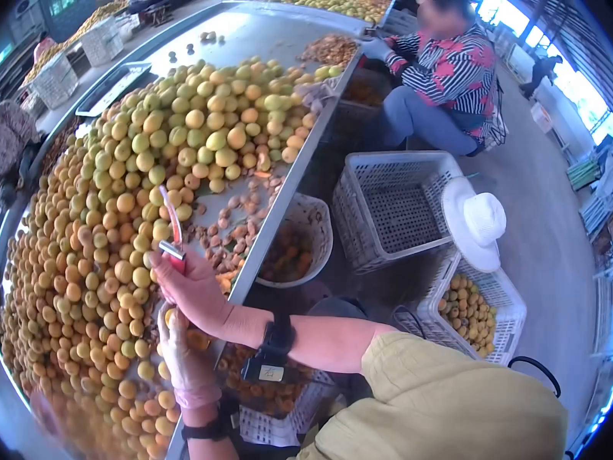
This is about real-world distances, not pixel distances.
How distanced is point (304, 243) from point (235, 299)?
1.530ft

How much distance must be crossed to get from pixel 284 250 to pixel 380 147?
0.564 m

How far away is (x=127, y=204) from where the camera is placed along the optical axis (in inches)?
15.46

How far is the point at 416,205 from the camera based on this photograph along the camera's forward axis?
3.442 feet

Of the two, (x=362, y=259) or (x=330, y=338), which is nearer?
(x=330, y=338)

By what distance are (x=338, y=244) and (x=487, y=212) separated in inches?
23.72

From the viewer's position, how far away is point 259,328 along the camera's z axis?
0.255 m

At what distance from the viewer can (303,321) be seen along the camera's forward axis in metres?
0.279

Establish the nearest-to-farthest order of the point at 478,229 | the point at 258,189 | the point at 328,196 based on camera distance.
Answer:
the point at 258,189, the point at 478,229, the point at 328,196

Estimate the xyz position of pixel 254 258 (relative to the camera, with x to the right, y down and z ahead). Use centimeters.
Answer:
(-8.9, 5.0, 39.6)

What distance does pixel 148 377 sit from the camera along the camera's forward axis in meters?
0.308

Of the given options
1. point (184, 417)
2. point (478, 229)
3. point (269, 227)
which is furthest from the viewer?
point (478, 229)

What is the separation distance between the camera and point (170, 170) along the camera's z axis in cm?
45.8

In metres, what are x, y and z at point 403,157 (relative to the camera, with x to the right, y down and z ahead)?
(0.372, -0.278, 0.820)

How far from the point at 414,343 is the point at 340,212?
702 mm

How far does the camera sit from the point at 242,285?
0.374 m

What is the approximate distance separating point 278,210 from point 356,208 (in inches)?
15.36

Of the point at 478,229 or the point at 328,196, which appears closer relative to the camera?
the point at 478,229

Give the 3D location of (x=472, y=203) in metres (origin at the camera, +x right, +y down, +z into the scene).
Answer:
(0.615, -0.100, 0.714)

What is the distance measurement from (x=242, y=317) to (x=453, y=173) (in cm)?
100.8

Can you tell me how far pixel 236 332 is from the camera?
0.249m

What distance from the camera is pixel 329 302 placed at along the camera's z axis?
40.8 centimetres
